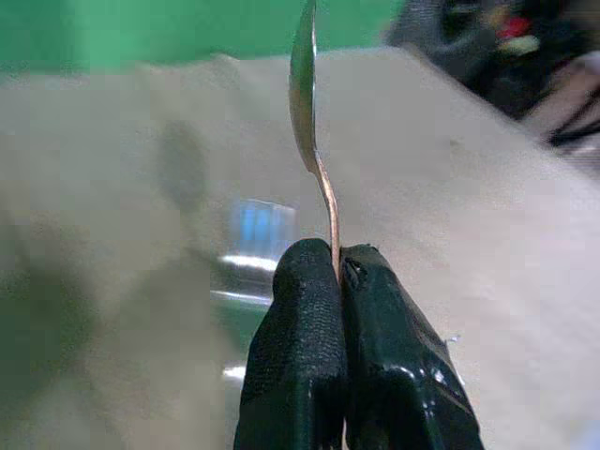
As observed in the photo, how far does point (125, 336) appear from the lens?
150 mm

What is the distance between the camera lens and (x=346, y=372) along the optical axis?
0.198ft

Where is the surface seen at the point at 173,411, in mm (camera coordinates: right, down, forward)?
(-47, 68, 138)

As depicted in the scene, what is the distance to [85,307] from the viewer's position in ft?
0.50

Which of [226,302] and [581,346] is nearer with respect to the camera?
[226,302]

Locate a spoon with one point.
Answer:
[305, 84]

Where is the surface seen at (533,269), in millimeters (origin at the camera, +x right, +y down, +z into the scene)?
(151, 30, 248)

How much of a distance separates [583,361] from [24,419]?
0.26m

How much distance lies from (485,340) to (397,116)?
0.20 metres

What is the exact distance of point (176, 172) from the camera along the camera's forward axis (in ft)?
0.70

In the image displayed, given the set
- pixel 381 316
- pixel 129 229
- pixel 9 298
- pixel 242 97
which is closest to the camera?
pixel 381 316

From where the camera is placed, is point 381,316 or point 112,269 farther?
point 112,269

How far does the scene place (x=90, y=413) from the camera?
13.1 cm

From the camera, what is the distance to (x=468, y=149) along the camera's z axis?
0.33 meters

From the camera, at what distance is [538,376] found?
19.3cm

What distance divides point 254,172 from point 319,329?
0.586ft

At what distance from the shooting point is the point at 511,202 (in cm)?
29.3

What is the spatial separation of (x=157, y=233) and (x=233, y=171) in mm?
63
